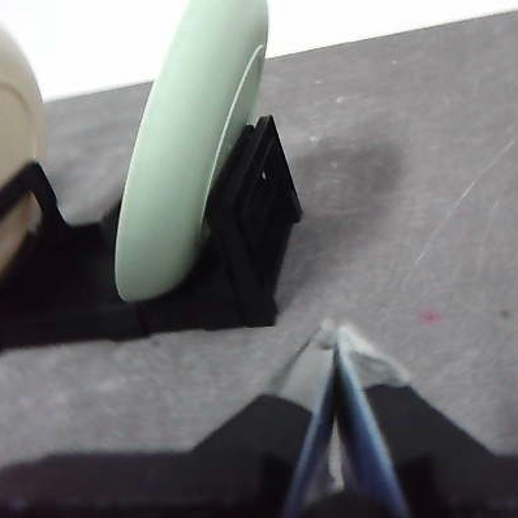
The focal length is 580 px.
For the next grasp on the pale green plate @ [203, 93], shift left or shift right?
Left
how far ahead along the gripper direction is the pale green plate @ [203, 93]
(in cm)
14.3 cm
